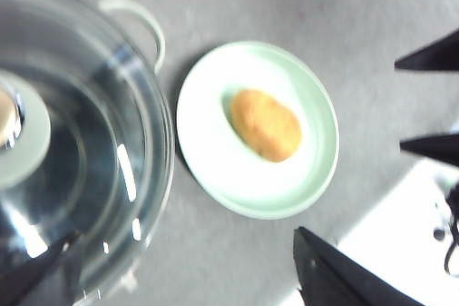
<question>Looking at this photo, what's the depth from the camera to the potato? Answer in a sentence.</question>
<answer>I'd estimate 45.0 cm.</answer>
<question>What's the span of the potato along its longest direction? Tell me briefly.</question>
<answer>9.0 cm.</answer>
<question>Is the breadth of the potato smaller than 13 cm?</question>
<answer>Yes</answer>
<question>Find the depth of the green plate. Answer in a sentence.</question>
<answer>The depth is 47.4 cm.</answer>
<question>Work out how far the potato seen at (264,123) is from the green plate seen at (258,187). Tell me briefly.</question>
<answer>Just about 7.7 cm.</answer>
